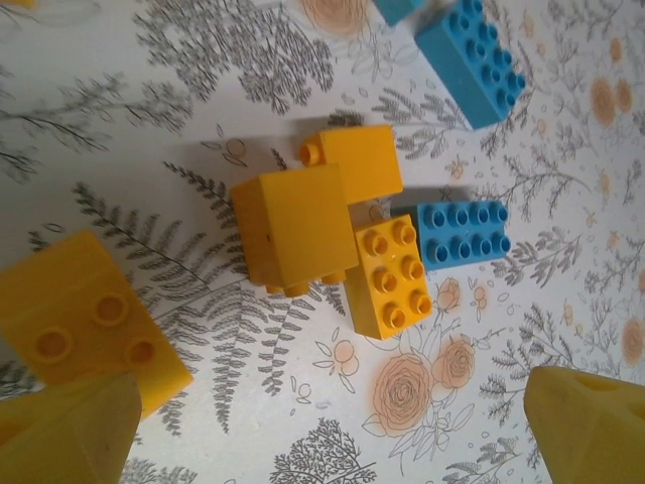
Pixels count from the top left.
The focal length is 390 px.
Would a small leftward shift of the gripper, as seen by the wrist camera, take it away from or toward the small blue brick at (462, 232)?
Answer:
Away from
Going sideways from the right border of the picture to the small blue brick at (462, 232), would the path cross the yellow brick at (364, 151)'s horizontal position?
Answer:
No
